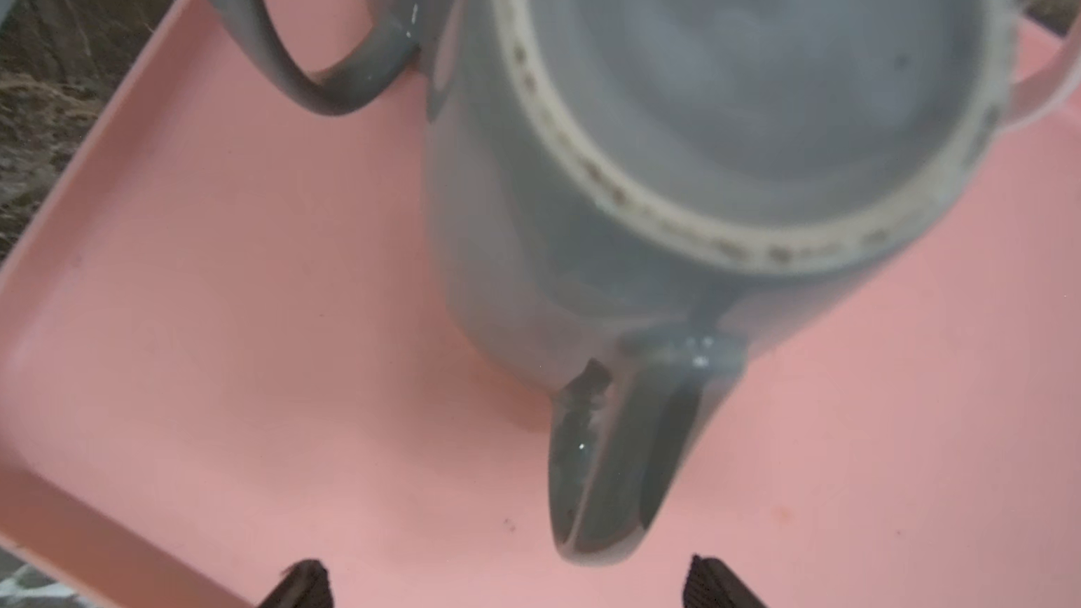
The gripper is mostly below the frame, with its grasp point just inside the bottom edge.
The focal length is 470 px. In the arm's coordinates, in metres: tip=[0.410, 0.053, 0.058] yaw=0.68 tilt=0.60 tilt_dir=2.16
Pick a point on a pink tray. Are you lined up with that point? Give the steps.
Pink tray: at (221, 401)
Spot straight below the gripper: (494, 530)
Error right in the picture ≈ -0.078 m
Error up in the picture ≈ 0.035 m
Picture right, in the arm's axes = (cos(yaw), sin(yaw)) = (cos(0.68), sin(0.68)) = (0.778, 0.629)
Picture up, in the arm's axes = (-sin(yaw), cos(yaw)) = (-0.629, 0.778)
Move = error right × picture right + error up × picture up = -0.078 × (0.778, 0.629) + 0.035 × (-0.629, 0.778) = (-0.083, -0.022) m
Target = tip + move = (0.410, 0.053) + (-0.083, -0.022) = (0.327, 0.031) m
Length of the move = √((-0.083)² + (-0.022)²) = 0.086 m
Lined up (within 0.02 m)? 0.086 ≥ 0.02, so no
